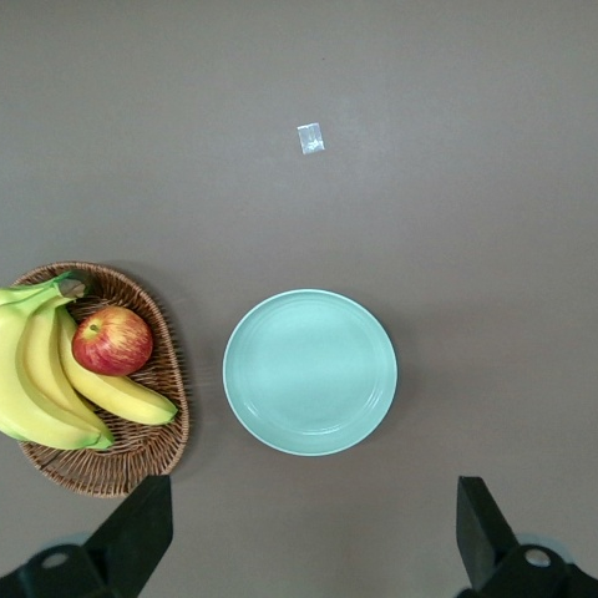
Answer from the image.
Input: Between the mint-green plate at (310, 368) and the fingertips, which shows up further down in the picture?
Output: the fingertips
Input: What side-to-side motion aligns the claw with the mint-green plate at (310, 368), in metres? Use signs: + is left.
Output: +0.033
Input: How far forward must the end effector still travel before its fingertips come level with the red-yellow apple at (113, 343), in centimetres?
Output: 33.4
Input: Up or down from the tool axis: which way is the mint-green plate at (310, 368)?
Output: down
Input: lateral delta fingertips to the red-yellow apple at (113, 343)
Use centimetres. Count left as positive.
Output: +23.1
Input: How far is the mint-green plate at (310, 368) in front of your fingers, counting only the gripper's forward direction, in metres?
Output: 0.405
